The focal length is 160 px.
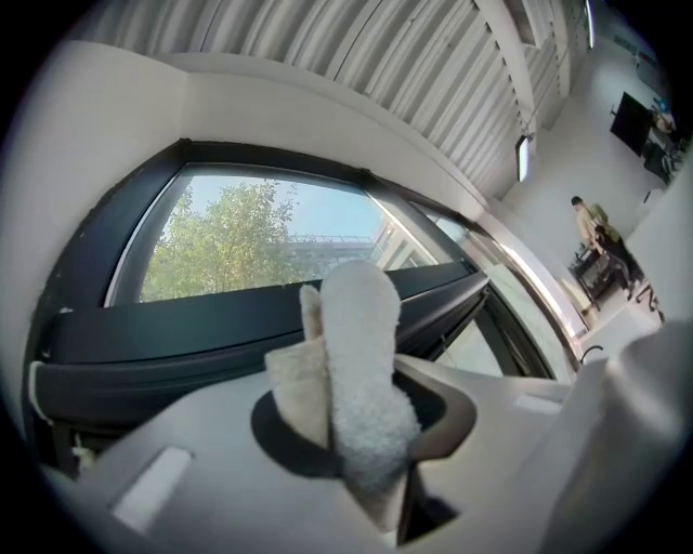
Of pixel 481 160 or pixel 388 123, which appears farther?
pixel 481 160

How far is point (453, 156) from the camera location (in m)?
1.357

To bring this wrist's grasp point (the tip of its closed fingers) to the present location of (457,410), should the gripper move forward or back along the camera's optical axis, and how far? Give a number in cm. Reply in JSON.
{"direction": "back", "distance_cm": 6.9}

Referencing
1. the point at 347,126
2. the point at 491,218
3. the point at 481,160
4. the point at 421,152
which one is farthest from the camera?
the point at 491,218

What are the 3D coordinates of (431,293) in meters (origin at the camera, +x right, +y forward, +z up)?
(0.128, 0.247, -0.032)

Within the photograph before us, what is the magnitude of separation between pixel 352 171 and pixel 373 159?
17.4 centimetres

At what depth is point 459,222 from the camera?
5.935 feet

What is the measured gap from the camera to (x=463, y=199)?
5.590ft

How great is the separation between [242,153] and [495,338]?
119.1cm

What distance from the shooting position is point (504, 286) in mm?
919

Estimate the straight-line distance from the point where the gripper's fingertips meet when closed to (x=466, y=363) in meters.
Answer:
0.406

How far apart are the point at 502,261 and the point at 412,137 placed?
1.606 metres

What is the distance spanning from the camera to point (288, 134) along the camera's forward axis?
2.002 ft

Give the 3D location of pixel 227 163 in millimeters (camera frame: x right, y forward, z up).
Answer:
(-531, 522, 473)

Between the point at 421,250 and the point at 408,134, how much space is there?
859 millimetres

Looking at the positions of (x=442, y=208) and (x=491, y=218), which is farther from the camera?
(x=491, y=218)

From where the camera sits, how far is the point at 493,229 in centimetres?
207.2

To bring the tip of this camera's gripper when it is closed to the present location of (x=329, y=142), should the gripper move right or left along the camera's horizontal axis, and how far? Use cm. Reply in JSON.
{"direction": "left", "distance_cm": 12.4}

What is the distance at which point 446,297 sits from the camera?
0.258 m

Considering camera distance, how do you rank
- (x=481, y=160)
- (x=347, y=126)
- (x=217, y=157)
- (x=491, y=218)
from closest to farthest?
(x=217, y=157) → (x=347, y=126) → (x=481, y=160) → (x=491, y=218)

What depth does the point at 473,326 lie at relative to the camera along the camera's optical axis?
17.61 inches

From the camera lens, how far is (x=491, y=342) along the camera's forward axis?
0.417 metres

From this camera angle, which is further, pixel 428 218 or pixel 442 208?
pixel 442 208

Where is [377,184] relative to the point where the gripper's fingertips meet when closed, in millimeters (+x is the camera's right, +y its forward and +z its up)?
(129, 693, 532)

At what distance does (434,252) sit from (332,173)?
0.687m

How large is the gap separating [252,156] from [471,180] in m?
2.513

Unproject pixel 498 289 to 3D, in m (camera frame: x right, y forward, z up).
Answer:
(0.496, 0.441, -0.053)
